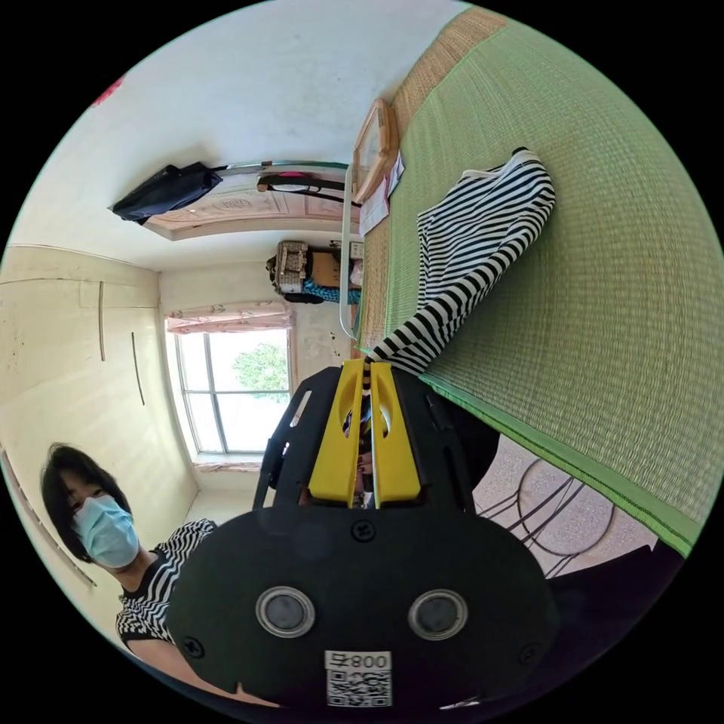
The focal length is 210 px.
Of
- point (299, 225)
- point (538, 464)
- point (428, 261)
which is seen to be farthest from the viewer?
point (299, 225)

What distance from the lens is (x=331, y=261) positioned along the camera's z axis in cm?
260.4

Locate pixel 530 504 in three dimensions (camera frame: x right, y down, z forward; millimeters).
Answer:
(795, 659, 696)

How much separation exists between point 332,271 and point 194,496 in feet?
16.593

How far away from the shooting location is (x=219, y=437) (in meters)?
3.576

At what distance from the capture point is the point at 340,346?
11.768ft

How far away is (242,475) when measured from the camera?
3.506 metres

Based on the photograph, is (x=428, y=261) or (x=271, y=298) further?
(x=271, y=298)

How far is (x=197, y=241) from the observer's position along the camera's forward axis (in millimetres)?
1874

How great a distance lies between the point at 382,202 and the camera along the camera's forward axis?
0.731 meters

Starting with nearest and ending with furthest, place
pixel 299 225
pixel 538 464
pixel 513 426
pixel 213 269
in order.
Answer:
pixel 513 426 → pixel 538 464 → pixel 299 225 → pixel 213 269

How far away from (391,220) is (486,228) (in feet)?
1.822

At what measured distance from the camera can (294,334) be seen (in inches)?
133.43

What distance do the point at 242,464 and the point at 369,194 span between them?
4520 millimetres

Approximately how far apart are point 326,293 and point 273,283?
756 mm

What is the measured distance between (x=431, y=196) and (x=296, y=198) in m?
1.672

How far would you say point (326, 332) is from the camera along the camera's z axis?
11.407 feet

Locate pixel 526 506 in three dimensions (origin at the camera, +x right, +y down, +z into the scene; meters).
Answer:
(0.788, 0.679, 0.717)

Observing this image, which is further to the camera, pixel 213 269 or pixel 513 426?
pixel 213 269

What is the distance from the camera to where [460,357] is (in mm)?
393

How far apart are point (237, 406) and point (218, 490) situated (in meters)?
2.067

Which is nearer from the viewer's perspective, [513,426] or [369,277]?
[513,426]

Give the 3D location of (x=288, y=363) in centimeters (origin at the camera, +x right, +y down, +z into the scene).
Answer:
(-131.6, -5.6, 349.7)
